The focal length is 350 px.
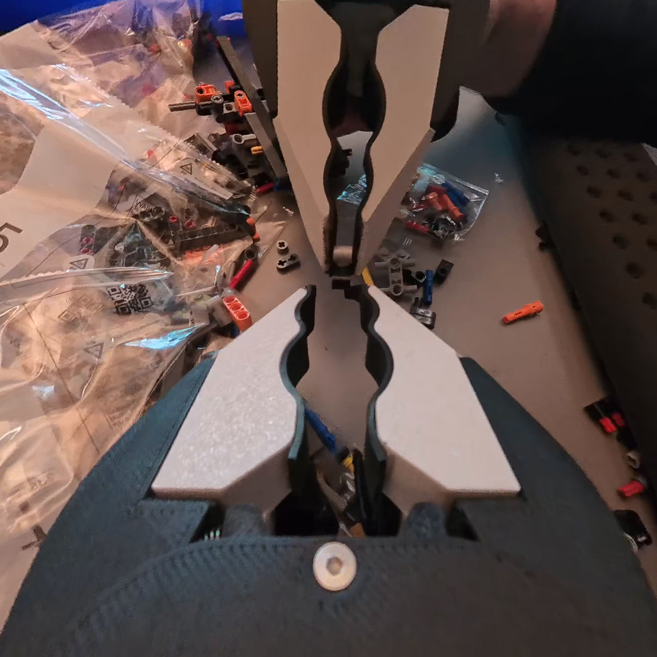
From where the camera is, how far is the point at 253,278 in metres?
0.217

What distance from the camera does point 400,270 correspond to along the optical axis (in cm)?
20.8

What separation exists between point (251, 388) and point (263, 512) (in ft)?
0.089

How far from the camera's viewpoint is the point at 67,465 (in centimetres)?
14.4

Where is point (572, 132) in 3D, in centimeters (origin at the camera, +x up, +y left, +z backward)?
(15.1, -18.8, -26.1)

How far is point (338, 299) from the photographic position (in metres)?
0.212

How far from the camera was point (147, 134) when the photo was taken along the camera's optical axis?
0.736ft

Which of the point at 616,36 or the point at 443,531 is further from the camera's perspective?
the point at 616,36

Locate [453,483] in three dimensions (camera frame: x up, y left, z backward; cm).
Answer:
(-2.8, -2.3, -6.3)

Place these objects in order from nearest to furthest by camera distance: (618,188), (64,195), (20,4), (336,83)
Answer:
(336,83) → (64,195) → (618,188) → (20,4)

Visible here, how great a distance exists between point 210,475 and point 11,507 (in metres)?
0.121

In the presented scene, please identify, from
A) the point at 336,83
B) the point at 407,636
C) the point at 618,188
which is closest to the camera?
the point at 407,636

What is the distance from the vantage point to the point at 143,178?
0.207 metres

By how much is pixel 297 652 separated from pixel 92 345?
0.161 metres

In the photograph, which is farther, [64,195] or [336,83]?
[64,195]

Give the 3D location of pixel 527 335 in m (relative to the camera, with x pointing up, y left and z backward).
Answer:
(-0.004, -0.120, -0.205)

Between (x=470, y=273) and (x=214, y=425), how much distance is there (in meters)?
0.197

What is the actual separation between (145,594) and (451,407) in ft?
0.208

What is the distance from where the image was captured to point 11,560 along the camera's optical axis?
126 millimetres

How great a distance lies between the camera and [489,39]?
209 millimetres

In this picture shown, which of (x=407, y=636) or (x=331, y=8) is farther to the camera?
(x=331, y=8)

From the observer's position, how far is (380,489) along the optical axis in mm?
76

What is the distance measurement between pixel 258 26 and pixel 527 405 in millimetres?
213
